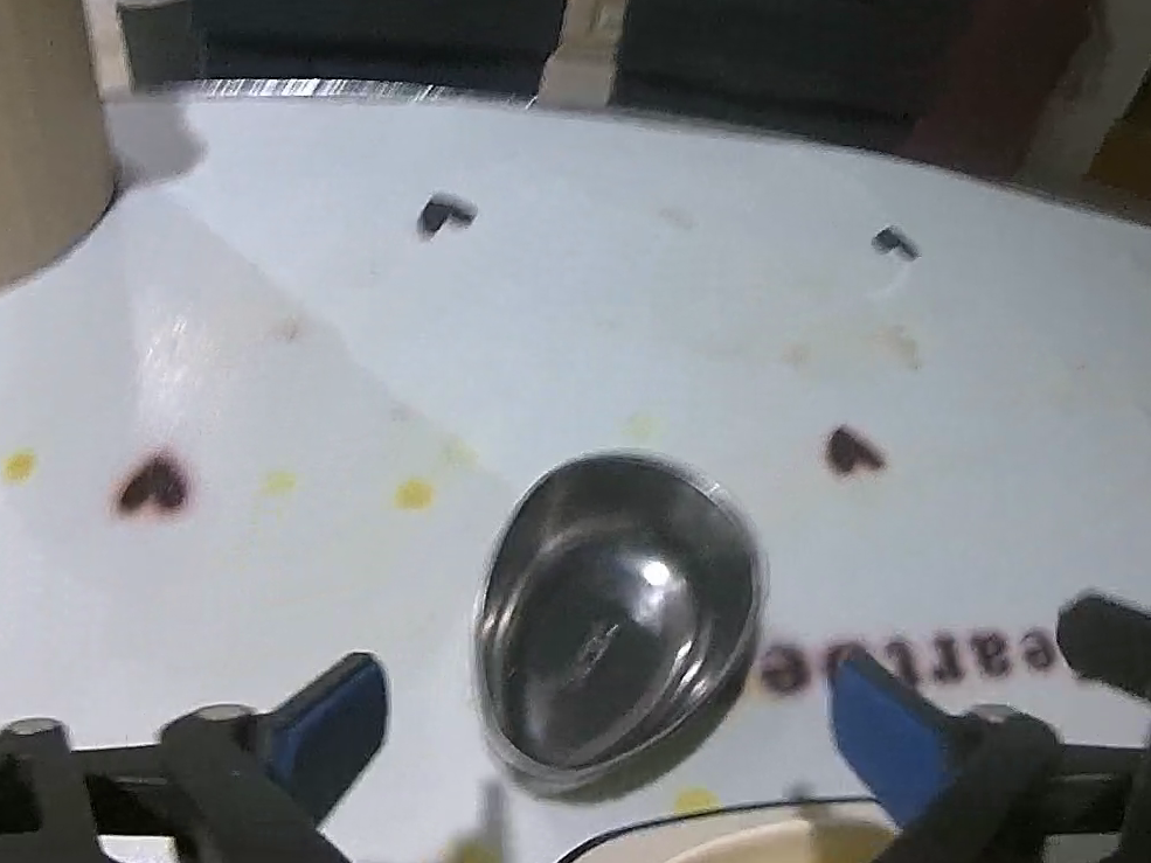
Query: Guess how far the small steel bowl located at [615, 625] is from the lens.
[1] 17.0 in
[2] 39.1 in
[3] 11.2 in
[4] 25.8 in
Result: 3
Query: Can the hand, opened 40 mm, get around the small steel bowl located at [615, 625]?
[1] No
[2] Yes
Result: 1
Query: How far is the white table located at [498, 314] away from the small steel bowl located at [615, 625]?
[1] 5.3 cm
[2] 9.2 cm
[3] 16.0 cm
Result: 3
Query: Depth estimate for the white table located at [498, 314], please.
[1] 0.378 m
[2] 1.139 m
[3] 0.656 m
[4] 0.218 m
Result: 1
